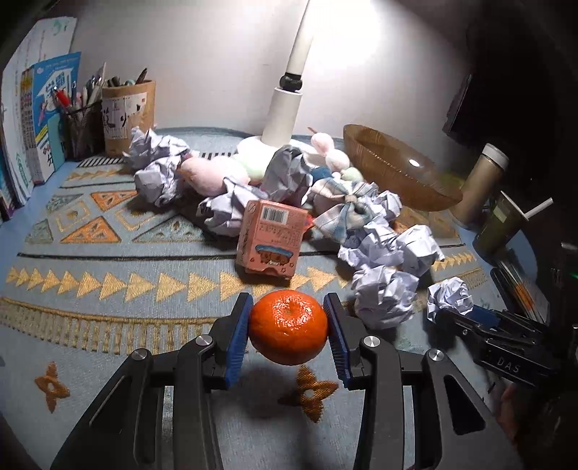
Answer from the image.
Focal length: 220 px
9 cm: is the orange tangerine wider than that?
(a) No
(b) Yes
(a) No
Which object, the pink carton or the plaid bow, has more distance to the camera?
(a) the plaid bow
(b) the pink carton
(a) the plaid bow
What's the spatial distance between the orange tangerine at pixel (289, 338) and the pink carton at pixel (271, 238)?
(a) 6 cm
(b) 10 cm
(b) 10 cm
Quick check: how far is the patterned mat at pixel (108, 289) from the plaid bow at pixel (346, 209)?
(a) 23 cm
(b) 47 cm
(a) 23 cm
